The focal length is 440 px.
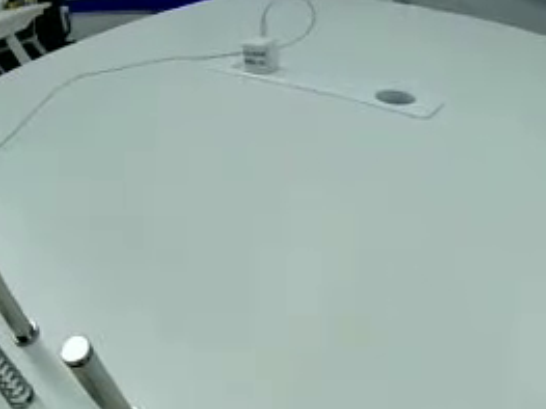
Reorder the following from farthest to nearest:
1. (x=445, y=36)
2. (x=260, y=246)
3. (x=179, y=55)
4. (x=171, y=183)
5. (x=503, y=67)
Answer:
(x=445, y=36) → (x=179, y=55) → (x=503, y=67) → (x=171, y=183) → (x=260, y=246)

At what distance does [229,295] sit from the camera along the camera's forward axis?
0.227 metres

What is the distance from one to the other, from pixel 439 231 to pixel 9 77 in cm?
75.8

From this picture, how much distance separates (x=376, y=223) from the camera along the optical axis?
10.63 inches

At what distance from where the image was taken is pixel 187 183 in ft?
1.056

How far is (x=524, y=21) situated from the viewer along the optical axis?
2.742ft

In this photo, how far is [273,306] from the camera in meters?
0.220

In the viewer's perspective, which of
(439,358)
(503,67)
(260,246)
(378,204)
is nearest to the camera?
(439,358)

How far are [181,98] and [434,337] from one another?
0.372 metres

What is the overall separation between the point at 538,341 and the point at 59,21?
2939 millimetres

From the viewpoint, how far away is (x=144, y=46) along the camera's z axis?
0.690 meters

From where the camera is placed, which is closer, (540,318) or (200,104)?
(540,318)

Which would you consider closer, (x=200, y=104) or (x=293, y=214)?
(x=293, y=214)

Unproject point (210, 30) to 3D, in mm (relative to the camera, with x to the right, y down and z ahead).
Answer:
(-113, -312, 737)

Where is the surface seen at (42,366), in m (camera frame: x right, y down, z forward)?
(-0.120, 0.081, 0.192)

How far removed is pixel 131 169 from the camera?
34.7 centimetres

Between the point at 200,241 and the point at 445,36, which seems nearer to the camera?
the point at 200,241

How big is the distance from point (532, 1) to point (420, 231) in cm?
89.8

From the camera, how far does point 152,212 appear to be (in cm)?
29.5

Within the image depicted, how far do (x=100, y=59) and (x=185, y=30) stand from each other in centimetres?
18.2

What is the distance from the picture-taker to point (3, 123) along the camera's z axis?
0.481 m

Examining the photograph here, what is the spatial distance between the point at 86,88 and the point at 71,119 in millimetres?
107

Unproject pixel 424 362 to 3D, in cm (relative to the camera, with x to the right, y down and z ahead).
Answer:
(6.9, 7.2, 18.4)
